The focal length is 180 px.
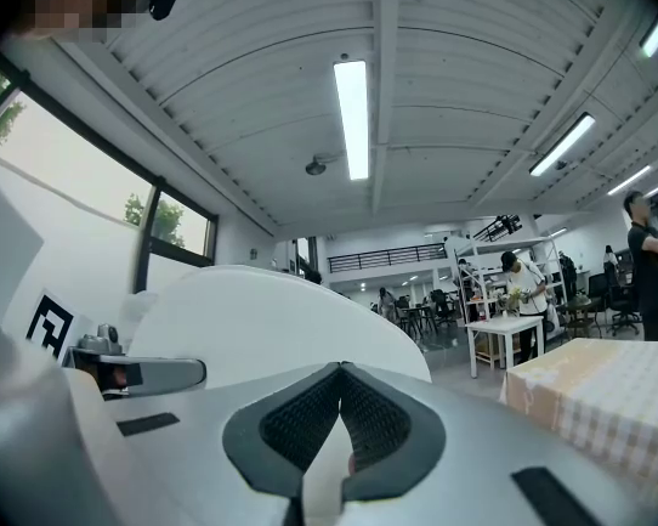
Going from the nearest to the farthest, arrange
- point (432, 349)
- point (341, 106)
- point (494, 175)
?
point (341, 106)
point (494, 175)
point (432, 349)

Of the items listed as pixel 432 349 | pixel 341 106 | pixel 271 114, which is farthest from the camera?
pixel 432 349

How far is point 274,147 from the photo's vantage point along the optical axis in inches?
68.66

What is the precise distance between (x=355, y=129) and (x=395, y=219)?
6.803ft

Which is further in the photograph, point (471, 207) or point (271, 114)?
point (471, 207)

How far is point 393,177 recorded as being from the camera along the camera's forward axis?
235.5 cm

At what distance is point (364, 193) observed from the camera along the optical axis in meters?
2.688

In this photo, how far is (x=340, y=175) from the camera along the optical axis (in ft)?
7.472

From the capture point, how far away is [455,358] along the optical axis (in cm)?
236.2

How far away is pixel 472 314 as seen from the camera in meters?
2.498

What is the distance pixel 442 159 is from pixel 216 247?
3.096m

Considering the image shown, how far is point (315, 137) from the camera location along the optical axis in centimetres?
168.4

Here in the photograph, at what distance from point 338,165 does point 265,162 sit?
85.9cm

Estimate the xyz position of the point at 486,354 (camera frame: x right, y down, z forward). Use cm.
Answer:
(231.4, 133.4, 197.2)

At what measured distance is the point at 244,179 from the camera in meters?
2.117

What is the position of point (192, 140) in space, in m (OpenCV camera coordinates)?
(-1.369, -1.228, 1.413)

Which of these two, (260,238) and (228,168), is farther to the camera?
(260,238)

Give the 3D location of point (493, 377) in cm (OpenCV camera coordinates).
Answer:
(209.4, 145.1, 156.7)

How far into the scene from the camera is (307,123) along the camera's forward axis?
4.968 feet

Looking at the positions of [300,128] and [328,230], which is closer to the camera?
[300,128]

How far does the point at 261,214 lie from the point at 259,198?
1.038 feet

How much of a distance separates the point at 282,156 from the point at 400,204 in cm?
213.3

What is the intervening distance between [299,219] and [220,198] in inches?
58.43
